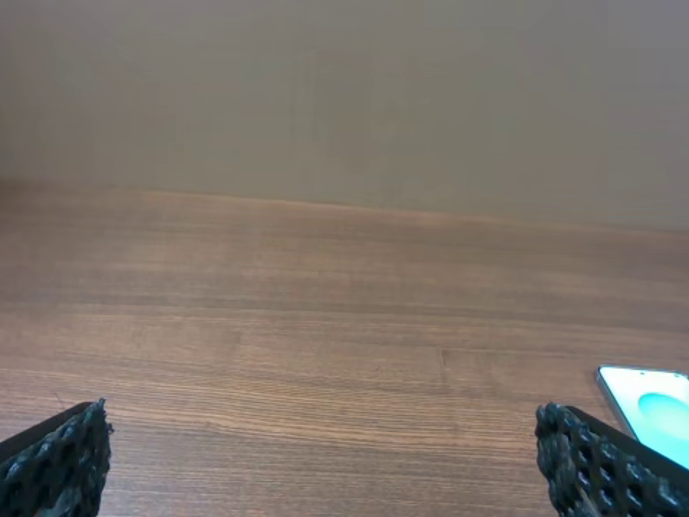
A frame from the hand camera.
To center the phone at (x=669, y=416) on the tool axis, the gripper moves 24 cm right and 17 cm down.
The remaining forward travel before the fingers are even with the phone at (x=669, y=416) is 18 cm.
